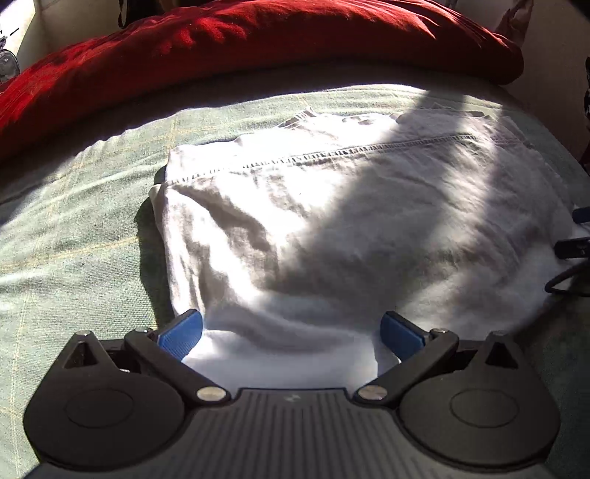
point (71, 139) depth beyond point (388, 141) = 0.067 meters
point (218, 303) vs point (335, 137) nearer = point (218, 303)
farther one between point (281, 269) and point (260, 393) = point (281, 269)
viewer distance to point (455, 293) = 0.152 meters
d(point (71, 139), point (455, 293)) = 0.522 meters
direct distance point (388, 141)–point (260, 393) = 0.247 meters
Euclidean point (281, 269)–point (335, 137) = 0.151 meters
